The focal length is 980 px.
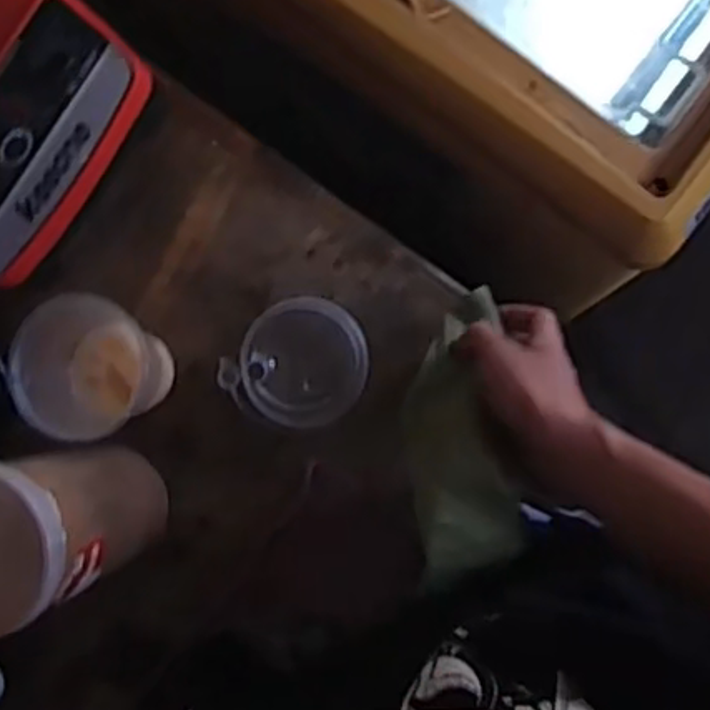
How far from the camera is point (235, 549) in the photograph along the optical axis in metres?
0.665

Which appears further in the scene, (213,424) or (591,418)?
(213,424)

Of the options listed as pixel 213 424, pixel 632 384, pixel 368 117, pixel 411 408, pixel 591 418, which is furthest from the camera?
pixel 632 384

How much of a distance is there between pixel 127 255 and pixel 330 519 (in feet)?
0.771

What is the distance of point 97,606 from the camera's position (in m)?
0.692

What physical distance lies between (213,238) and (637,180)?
0.975 feet

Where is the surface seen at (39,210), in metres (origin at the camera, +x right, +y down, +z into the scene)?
(-0.200, -0.091, 0.613)

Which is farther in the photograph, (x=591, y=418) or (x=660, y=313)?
(x=660, y=313)

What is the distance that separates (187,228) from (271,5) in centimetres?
32.2

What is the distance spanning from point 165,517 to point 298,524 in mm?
94

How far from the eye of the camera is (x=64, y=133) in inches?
23.78

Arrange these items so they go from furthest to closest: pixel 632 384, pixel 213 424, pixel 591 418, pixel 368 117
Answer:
1. pixel 632 384
2. pixel 368 117
3. pixel 213 424
4. pixel 591 418

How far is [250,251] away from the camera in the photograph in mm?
679

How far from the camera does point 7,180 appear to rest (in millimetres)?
585

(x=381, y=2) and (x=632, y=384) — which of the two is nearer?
(x=381, y=2)

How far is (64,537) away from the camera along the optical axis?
19.39 inches

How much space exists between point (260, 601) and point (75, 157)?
31.5 cm

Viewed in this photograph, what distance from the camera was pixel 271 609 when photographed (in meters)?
0.654

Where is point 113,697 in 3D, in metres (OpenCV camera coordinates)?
(-0.175, 0.249, 0.694)

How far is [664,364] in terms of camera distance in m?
1.433

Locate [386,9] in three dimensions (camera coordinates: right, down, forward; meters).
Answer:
(0.021, -0.237, 0.680)

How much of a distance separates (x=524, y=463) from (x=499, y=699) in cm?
15.7

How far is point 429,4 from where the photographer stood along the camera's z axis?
675 mm
